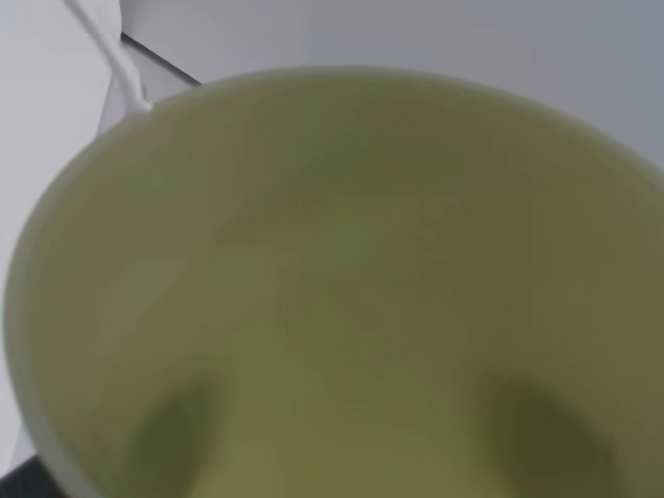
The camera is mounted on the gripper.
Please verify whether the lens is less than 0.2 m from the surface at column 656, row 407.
yes
